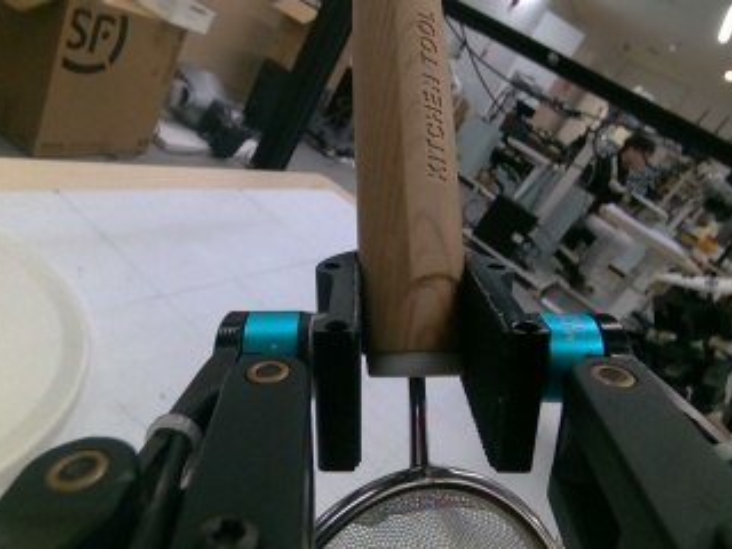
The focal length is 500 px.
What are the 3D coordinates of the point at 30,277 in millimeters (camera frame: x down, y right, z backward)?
(2, -186, -272)

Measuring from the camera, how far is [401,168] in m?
0.089

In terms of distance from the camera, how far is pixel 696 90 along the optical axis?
14.419ft

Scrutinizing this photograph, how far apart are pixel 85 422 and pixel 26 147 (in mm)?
1715

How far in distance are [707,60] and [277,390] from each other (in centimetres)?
553.6

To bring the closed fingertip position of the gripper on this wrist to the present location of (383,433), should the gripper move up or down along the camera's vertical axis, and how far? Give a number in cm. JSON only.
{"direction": "down", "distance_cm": 9.9}

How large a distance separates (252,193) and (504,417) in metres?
0.529

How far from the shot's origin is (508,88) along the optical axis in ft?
14.813

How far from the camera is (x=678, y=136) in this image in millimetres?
961

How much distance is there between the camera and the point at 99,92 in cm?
164.0

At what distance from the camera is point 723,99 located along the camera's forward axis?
4.314 metres

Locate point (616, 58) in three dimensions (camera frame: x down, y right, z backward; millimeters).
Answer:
(-2012, 2328, -4609)

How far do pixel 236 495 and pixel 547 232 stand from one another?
3551 mm

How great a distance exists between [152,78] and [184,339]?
1.793 m

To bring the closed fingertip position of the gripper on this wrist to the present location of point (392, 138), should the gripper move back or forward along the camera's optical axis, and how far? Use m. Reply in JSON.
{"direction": "back", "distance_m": 0.023}

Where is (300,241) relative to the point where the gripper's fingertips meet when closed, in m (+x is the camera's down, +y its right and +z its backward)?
(-0.043, -0.078, -0.413)

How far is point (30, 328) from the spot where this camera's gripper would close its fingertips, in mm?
220

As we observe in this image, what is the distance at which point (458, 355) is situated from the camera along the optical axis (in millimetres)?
89

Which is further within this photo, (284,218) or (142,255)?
(284,218)

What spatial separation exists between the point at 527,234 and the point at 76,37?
2663 mm

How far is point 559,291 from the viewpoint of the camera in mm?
3506

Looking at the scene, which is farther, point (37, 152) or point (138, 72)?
point (138, 72)

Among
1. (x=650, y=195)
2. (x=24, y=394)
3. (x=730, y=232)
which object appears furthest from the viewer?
(x=730, y=232)

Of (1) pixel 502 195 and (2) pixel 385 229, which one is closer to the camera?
(2) pixel 385 229

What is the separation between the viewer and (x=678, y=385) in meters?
0.351

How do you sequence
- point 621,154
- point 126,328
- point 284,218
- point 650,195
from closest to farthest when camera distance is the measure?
point 126,328 < point 284,218 < point 621,154 < point 650,195

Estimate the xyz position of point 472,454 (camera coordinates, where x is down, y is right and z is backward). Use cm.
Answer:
(13.2, 7.8, -36.6)
